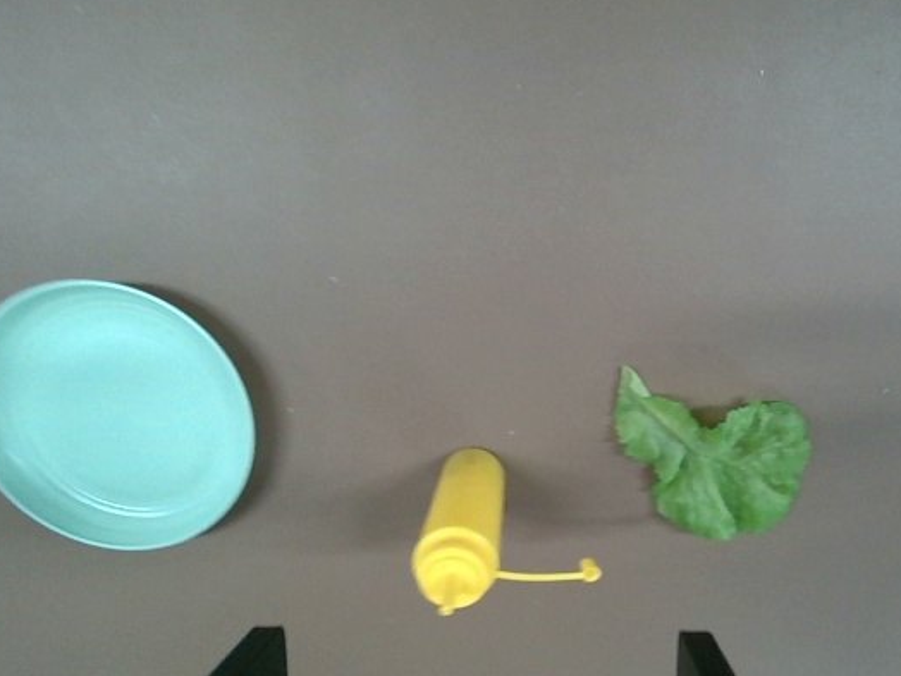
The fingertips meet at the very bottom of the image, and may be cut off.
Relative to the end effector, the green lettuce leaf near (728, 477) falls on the right.
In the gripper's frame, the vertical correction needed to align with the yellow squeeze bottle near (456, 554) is 0.045 meters down.
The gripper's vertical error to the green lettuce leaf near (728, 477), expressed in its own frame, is 0.035 meters down.
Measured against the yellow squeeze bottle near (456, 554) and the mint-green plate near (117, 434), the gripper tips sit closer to the yellow squeeze bottle.
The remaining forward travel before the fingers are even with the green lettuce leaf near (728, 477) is 0.334 meters.
